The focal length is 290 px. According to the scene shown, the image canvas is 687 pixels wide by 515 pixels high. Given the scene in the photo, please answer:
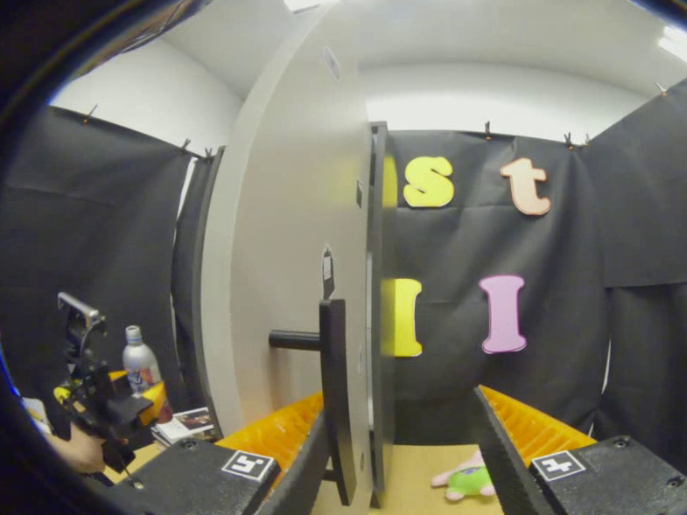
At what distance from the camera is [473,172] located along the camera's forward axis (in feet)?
2.951

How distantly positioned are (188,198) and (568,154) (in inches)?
67.88

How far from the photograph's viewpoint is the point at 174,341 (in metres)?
1.098

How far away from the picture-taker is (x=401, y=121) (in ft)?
3.536

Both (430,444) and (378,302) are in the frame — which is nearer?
(378,302)

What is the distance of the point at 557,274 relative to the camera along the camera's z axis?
0.728 meters

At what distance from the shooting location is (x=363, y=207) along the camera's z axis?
417mm

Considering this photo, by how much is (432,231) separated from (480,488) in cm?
88.1

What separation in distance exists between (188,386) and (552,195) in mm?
1827

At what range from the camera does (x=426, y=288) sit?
34.53 inches

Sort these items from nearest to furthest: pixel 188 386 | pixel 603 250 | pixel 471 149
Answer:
pixel 603 250, pixel 471 149, pixel 188 386

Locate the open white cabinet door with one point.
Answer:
[288, 252]

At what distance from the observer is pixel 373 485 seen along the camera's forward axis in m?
0.373

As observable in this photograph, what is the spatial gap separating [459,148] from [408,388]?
1020mm

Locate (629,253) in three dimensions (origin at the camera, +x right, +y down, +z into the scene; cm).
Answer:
(88.0, -5.1, 53.3)

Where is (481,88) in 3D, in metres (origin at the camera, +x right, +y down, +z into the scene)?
(0.592, -0.964, 1.005)

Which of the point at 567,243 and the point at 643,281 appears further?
the point at 567,243

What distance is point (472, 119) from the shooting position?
96.6 cm
